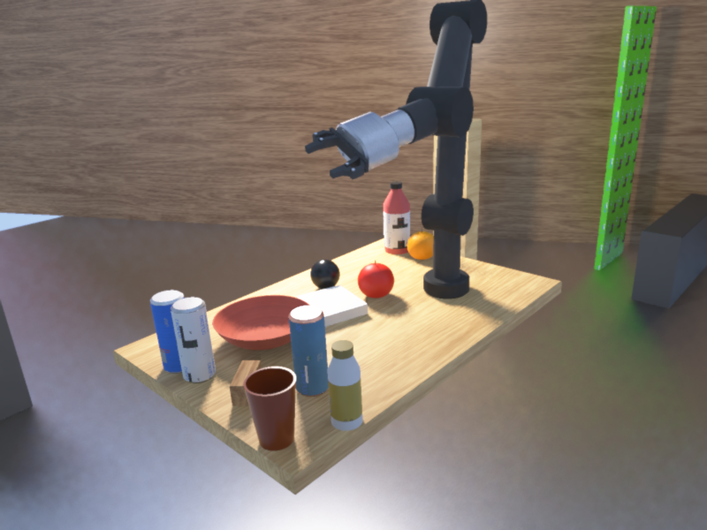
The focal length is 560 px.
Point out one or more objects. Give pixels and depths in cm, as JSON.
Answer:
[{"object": "bowl", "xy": [257, 321], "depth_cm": 109.4}, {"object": "cup", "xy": [272, 407], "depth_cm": 72.1}, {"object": "can", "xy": [309, 350], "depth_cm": 83.3}, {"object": "bottle", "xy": [345, 387], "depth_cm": 76.2}]

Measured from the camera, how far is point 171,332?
0.916 m

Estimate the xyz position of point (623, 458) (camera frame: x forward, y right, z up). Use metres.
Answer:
(1.857, 0.893, -0.638)

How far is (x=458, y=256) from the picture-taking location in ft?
3.811

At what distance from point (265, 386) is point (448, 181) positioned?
556 millimetres

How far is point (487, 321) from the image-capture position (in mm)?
1071

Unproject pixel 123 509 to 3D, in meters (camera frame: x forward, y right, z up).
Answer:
(1.751, -0.718, -0.762)

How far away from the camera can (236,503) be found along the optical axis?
175.3 centimetres

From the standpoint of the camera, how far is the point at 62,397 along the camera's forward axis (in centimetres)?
234.5

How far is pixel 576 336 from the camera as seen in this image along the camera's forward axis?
2607 millimetres

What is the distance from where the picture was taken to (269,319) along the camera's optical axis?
3.608 ft

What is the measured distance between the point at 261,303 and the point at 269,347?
0.156 m

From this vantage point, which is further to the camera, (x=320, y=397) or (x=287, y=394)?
(x=320, y=397)

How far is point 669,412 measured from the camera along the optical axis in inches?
81.40

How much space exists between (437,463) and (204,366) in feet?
3.955

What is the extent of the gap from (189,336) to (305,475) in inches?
11.70

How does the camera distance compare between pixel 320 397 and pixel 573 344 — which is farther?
pixel 573 344

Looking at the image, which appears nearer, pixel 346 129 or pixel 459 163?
pixel 346 129
